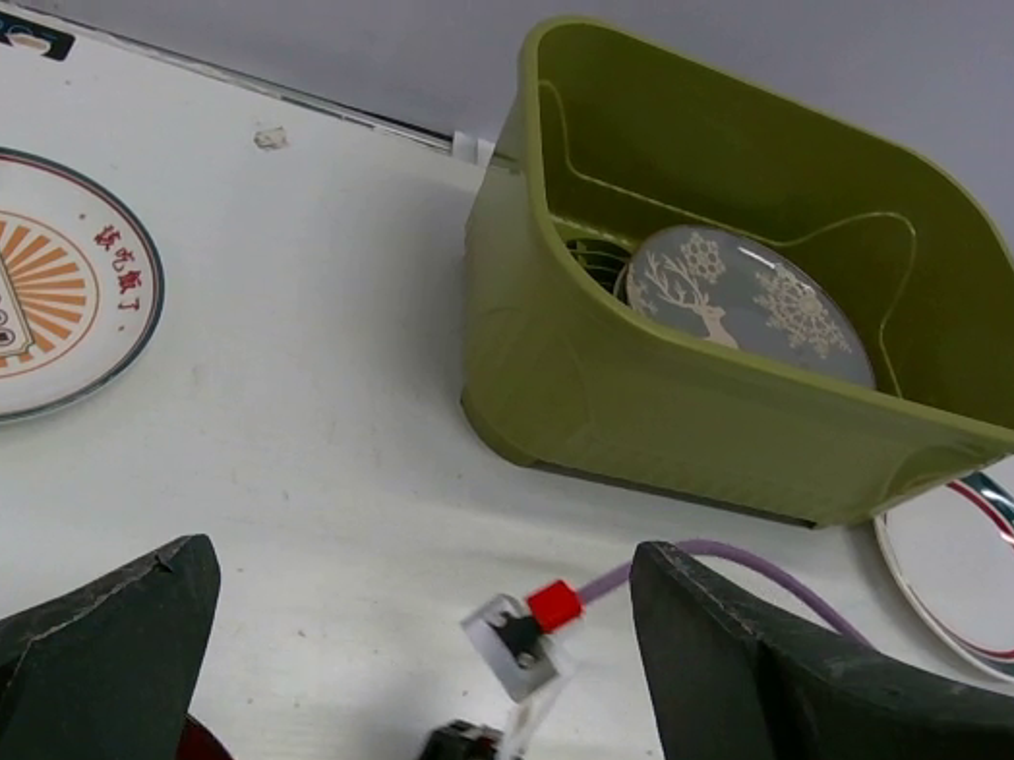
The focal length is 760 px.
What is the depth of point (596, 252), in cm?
61.1
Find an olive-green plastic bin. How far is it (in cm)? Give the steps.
Location: (631, 140)
Opposite edges: (734, 503), (814, 110)
Size in pixels = √((814 − 734)² + (503 − 110)²) = 401 px
Real size ≈ 29.3 cm
Depth = focal length × real size ÷ size in pixels = 760 × 29.3 ÷ 401 = 55.5 cm
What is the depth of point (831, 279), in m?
0.646
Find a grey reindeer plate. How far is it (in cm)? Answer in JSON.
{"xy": [705, 281], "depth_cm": 58.1}
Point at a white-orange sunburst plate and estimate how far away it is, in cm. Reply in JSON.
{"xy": [4, 289], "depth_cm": 43.9}
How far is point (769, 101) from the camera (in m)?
0.537
